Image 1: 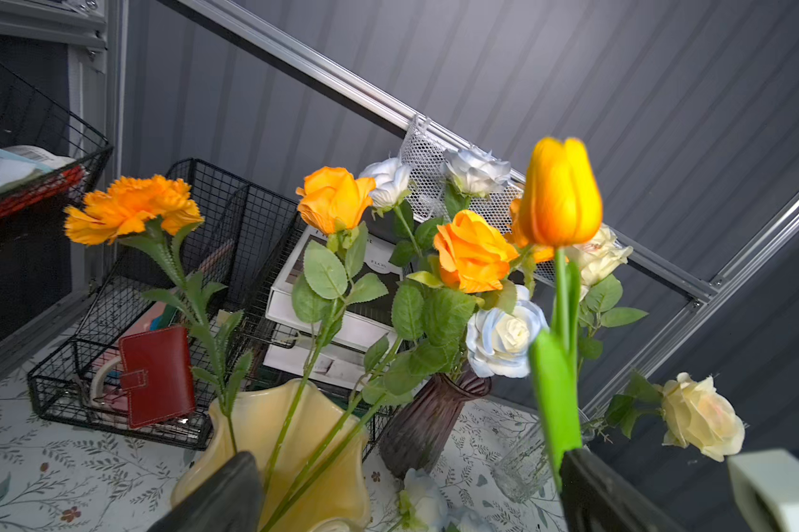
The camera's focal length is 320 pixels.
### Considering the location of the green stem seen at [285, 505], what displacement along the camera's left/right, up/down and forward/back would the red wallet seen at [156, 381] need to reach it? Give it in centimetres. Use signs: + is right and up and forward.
(+19.6, -8.2, -9.5)

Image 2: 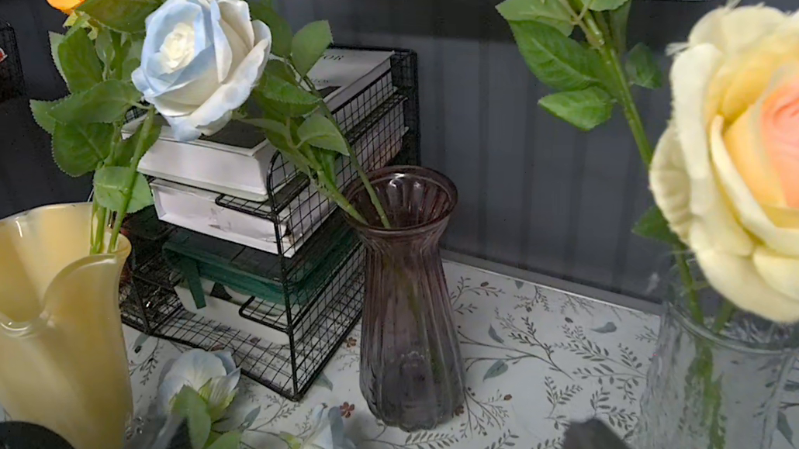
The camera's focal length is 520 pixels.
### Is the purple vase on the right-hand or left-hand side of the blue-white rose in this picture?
right

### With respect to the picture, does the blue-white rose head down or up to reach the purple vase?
down

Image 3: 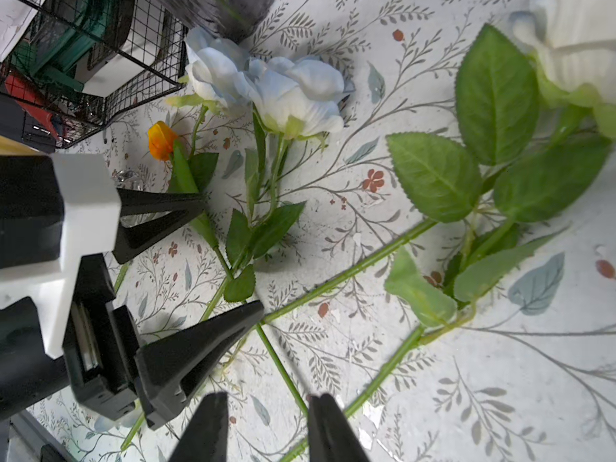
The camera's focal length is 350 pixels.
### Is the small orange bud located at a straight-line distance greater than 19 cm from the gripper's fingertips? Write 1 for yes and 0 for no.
1

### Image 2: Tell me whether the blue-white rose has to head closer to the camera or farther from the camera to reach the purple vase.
farther

